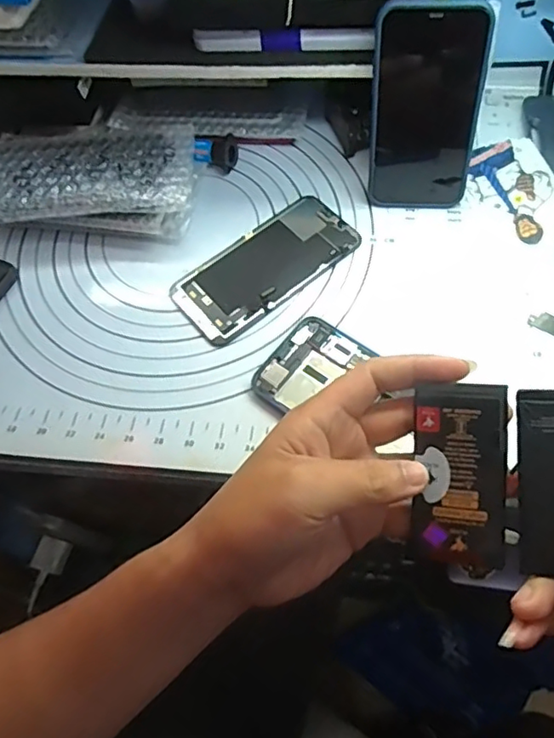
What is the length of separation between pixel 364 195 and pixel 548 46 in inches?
8.06

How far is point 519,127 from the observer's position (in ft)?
1.539

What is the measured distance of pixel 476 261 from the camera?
16.69 inches

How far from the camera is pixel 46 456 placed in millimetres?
388

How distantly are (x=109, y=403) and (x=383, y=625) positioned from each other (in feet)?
2.403

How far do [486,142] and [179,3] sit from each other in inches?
10.56

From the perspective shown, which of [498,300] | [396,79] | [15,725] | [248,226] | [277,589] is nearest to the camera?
[277,589]

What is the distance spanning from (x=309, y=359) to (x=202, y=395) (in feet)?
0.252

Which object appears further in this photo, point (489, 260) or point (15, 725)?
point (489, 260)

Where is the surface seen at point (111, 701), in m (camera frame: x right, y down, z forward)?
(-0.083, 0.167, 0.317)

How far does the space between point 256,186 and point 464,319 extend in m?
0.204

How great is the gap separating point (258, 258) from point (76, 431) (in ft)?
0.582

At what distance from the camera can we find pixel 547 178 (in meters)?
0.429

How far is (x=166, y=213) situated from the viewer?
1.457 feet

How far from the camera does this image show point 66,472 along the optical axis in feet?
1.283

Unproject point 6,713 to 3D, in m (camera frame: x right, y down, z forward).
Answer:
(-0.136, 0.173, 0.322)

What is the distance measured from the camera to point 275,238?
446 millimetres

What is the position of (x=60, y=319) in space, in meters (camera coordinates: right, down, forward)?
(-0.156, -0.039, 0.432)

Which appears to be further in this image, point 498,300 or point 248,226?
point 248,226

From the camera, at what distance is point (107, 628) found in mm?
304

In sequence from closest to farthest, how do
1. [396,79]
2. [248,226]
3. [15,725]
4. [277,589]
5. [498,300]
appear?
[277,589]
[15,725]
[498,300]
[248,226]
[396,79]

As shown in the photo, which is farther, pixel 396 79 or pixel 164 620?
pixel 396 79

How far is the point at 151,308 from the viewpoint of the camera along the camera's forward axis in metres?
0.431
